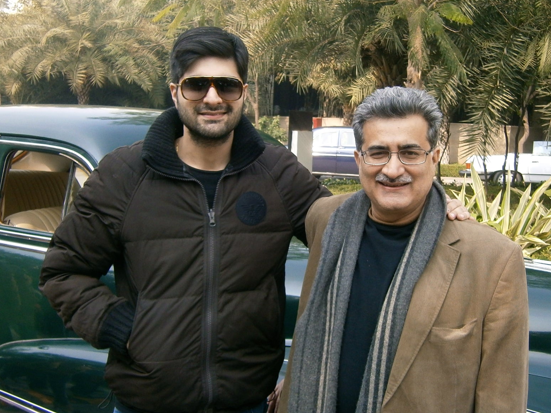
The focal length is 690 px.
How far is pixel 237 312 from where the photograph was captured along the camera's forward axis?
2.14 meters

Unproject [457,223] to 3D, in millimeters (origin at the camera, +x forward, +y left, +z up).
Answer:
(1874, -498, -47)

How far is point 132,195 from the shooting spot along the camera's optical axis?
85.9 inches

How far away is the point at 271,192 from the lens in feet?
7.59

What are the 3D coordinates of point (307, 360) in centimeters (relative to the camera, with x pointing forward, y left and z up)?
(197, -9, -44)

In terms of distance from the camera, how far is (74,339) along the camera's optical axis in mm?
2994

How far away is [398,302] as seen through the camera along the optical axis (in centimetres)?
178

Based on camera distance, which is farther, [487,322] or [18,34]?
[18,34]

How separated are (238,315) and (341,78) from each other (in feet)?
27.2

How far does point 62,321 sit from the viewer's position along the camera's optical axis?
300cm

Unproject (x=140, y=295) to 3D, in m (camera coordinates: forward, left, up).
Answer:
(2.15, 0.42, -0.27)

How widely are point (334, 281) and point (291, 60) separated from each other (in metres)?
7.39

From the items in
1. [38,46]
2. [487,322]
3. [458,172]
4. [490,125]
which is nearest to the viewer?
[487,322]

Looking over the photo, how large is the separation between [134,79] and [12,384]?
20.5 meters

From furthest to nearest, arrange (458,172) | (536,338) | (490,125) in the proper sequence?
(458,172) → (490,125) → (536,338)

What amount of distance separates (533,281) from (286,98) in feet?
88.2

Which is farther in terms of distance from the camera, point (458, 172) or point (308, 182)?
point (458, 172)

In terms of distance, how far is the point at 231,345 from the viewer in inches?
84.1

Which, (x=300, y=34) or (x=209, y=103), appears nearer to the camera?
(x=209, y=103)

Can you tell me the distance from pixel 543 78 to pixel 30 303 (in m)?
5.76

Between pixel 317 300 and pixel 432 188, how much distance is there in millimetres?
465

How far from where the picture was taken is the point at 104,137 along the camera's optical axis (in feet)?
10.5

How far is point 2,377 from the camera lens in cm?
304
